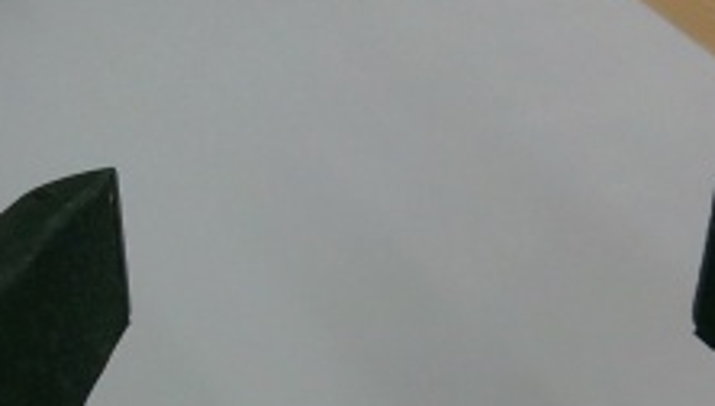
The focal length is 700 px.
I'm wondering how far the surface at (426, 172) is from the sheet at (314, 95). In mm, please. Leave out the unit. 66
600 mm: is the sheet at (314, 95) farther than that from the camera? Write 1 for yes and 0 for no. 0
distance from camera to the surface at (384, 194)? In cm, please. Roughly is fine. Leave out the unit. 31
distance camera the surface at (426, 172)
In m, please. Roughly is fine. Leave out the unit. 0.32
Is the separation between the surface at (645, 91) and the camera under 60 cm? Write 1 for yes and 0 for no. 1
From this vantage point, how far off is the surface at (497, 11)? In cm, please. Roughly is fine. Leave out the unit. 38
